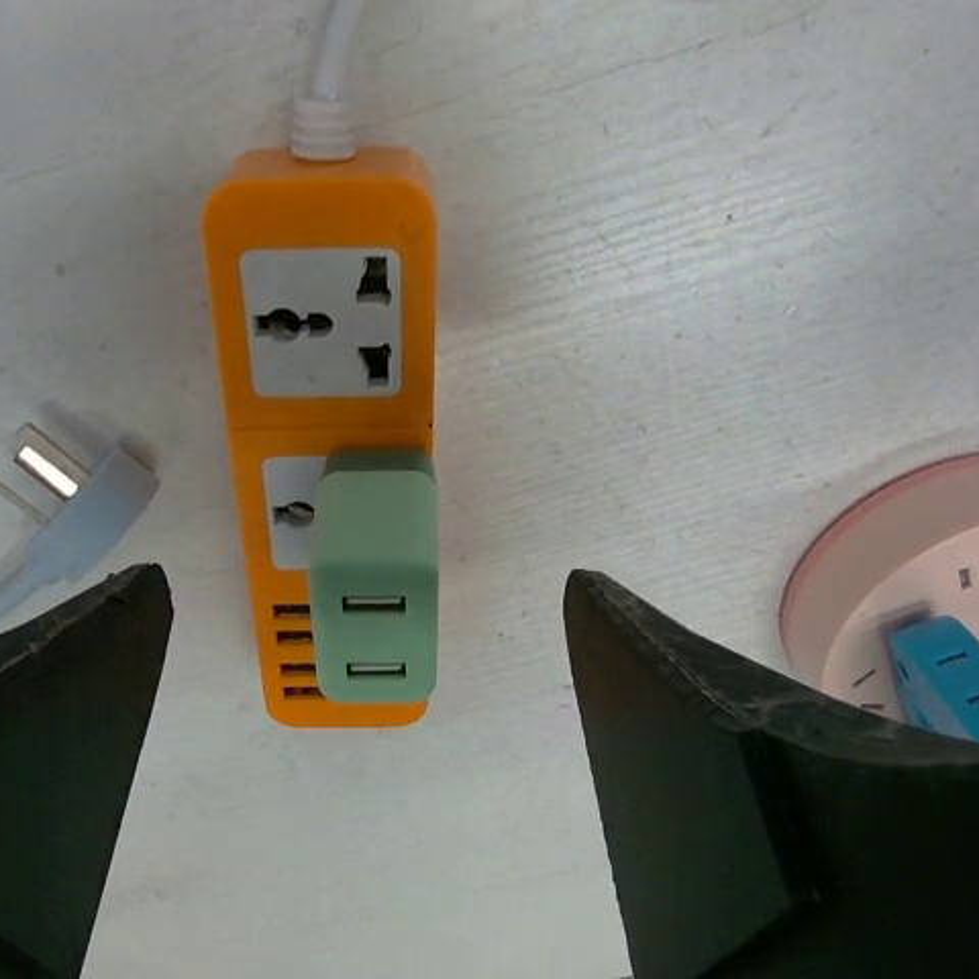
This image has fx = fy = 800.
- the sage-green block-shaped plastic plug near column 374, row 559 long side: 56 mm
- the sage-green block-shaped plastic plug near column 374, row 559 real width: 25 mm
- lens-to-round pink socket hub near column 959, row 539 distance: 208 mm
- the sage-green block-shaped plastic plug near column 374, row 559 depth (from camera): 158 mm
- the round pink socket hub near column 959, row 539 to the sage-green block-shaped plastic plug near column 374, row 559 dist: 161 mm
